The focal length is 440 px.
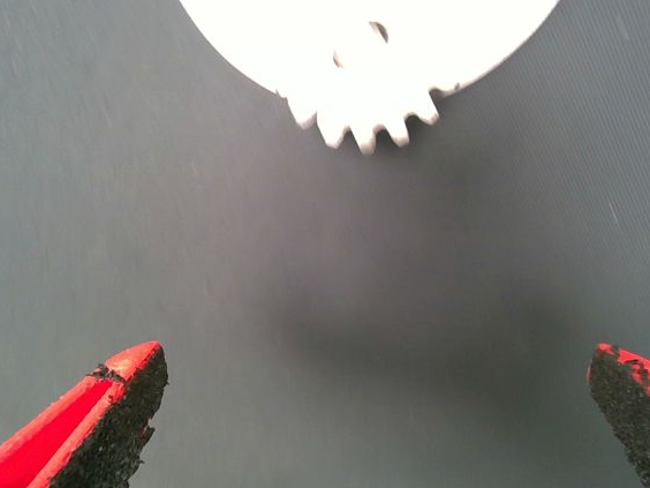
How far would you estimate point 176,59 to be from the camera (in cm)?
14.9

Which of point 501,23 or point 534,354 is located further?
point 534,354

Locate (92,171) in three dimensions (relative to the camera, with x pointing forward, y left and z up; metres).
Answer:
(0.164, 0.085, 0.027)

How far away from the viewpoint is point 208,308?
0.176m

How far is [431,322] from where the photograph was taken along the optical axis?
0.547ft

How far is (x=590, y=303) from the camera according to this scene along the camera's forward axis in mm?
159

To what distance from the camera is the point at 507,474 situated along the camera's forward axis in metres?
0.184

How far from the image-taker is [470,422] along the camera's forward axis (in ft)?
0.584

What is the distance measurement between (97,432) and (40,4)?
0.482 feet

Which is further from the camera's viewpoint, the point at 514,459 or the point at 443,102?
the point at 514,459

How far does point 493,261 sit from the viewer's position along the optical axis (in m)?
0.157

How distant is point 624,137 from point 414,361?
108 millimetres

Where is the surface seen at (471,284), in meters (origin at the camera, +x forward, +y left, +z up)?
(0.161, -0.054, -0.015)

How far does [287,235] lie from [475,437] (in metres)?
0.113

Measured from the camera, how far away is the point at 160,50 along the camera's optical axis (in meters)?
0.149

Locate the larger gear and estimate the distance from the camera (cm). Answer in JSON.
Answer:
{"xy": [362, 104], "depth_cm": 13.8}

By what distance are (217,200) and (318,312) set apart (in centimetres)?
5.6

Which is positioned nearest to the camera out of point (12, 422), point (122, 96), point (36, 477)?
point (36, 477)

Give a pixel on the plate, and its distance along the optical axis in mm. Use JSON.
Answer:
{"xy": [484, 16], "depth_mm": 132}
